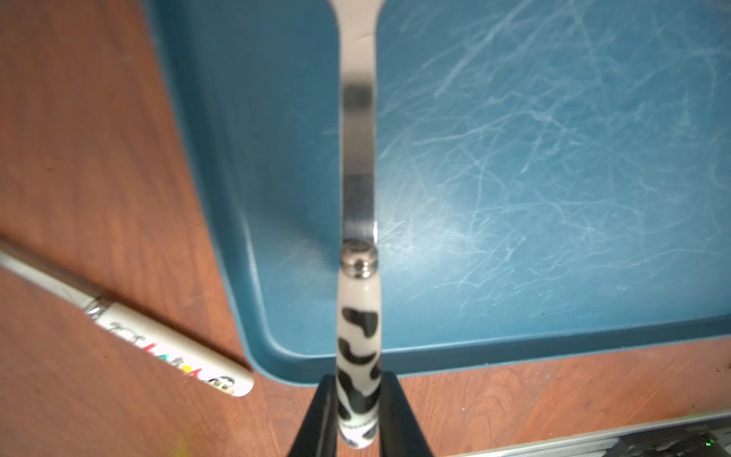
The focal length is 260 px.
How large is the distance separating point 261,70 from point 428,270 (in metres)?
0.103

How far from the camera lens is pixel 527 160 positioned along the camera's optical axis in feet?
0.341

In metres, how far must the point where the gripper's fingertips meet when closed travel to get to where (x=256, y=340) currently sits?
0.066

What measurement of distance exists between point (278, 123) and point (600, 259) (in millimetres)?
173

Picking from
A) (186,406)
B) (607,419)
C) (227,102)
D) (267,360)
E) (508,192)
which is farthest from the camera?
(607,419)

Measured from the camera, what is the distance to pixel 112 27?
7.2 centimetres

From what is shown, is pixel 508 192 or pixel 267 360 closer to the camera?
pixel 508 192

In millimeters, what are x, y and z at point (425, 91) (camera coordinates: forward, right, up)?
(87, 22, 44)

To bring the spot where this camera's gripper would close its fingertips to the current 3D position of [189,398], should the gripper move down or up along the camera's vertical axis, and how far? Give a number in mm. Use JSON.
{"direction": "down", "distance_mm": 48}

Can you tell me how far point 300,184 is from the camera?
98 millimetres

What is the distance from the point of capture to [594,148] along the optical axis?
105 mm

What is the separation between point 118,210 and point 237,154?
0.174 feet

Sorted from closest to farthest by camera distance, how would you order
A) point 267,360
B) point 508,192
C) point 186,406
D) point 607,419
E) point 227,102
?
point 227,102 < point 508,192 < point 267,360 < point 186,406 < point 607,419

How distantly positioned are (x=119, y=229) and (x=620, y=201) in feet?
0.720

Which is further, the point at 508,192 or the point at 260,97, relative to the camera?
the point at 508,192

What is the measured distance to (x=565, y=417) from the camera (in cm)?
25.4

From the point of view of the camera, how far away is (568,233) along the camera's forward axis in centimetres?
12.6

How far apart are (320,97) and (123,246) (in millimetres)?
99

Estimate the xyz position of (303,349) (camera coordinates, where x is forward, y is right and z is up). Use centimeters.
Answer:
(14.7, -3.3, -6.3)

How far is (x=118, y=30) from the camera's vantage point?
0.238 ft

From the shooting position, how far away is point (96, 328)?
0.124 m

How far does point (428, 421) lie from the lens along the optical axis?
0.219 m

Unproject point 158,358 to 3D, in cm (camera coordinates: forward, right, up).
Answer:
(14.0, -11.2, -6.6)

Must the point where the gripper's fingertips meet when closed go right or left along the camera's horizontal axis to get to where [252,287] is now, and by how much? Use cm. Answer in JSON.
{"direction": "left", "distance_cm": 5.1}

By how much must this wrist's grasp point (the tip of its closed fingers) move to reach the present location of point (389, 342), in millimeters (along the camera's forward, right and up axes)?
(57, 16, -12)

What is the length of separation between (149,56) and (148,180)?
1.53 inches
